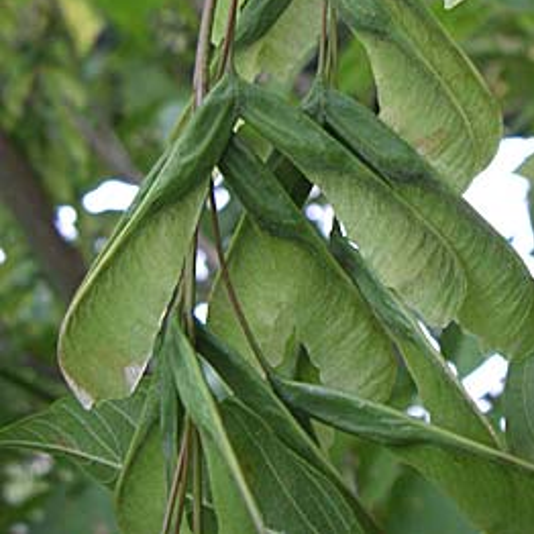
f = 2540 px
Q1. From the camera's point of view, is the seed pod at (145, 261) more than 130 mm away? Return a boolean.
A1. true

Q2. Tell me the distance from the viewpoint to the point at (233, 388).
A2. 266 mm

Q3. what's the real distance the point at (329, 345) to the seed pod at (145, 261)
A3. 23 mm

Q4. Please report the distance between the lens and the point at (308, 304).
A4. 271 mm

